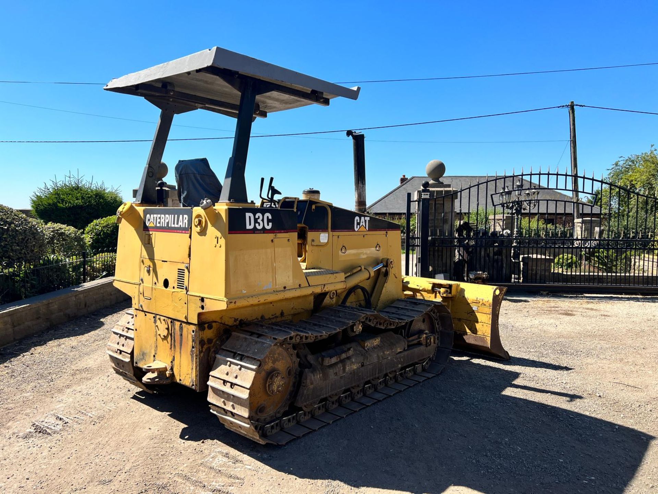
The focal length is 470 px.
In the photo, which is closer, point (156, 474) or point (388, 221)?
point (156, 474)

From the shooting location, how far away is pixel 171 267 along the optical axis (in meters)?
4.36

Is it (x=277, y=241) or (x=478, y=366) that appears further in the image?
(x=478, y=366)

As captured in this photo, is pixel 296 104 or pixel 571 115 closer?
pixel 296 104

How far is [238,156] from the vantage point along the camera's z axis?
4172 millimetres

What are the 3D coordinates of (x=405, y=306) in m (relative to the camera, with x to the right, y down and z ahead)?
(0.98, 0.76, 5.99)

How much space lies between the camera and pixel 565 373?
6254 mm

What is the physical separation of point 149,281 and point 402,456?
2.85m

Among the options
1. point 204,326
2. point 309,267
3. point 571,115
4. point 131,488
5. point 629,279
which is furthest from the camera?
point 571,115

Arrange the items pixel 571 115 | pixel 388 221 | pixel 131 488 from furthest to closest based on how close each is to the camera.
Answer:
pixel 571 115 > pixel 388 221 > pixel 131 488

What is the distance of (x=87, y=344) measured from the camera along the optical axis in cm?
727

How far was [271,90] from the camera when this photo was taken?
4.45m

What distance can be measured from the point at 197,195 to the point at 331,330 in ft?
6.16

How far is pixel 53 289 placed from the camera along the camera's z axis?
29.8 ft

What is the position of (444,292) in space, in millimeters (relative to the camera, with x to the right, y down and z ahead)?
(1633, 638, 6648)

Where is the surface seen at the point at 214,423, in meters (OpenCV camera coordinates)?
(-1.12, 1.72, 4.59)

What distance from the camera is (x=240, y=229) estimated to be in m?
3.97

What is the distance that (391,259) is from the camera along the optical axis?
6254mm

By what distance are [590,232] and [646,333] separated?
3.48 metres

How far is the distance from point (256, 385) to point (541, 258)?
9646 mm

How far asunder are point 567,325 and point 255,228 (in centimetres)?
710

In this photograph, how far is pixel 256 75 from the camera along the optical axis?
3980 millimetres

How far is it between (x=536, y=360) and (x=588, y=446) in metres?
2.66
